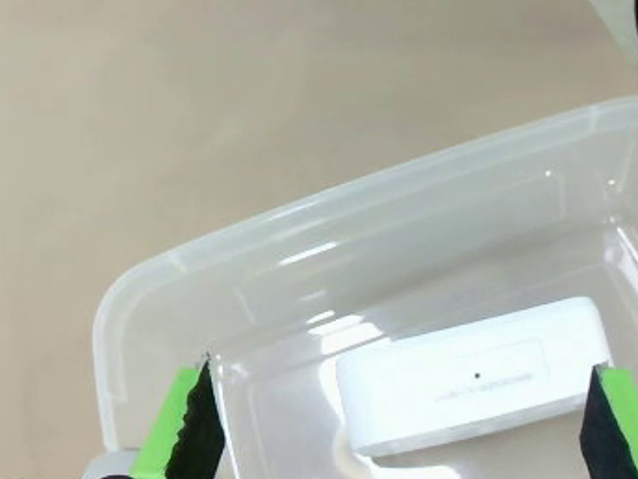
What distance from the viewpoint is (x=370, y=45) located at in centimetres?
49.1

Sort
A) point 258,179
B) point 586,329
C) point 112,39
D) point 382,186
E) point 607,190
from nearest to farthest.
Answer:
1. point 586,329
2. point 382,186
3. point 607,190
4. point 258,179
5. point 112,39

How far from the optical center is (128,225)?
0.47m

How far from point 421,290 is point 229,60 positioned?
24.3 centimetres

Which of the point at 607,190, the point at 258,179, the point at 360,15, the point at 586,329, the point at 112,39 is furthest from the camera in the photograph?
the point at 112,39

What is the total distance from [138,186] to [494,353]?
0.957ft

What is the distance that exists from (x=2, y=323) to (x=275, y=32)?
0.31 meters

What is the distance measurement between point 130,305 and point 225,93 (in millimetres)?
224

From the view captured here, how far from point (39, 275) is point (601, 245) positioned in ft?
1.27

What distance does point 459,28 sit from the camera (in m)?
0.48

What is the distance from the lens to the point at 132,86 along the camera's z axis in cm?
52.6

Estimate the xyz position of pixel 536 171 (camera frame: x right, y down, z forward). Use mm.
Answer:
(114, -35, 339)

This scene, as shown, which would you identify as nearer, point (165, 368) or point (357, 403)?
point (357, 403)

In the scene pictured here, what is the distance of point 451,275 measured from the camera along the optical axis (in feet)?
1.32

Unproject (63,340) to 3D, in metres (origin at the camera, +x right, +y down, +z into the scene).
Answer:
(-0.177, 0.071, 0.443)

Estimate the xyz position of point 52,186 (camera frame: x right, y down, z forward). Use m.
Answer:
(-0.209, -0.039, 0.500)

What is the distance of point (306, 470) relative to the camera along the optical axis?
0.38 m

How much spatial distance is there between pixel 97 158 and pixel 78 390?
18.1cm

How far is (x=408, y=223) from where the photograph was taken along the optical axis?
35.6 cm

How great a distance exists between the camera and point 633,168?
34.7cm

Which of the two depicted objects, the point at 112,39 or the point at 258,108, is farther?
the point at 112,39

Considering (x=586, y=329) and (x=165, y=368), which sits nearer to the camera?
(x=586, y=329)

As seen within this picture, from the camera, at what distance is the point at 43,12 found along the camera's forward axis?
59.7 cm
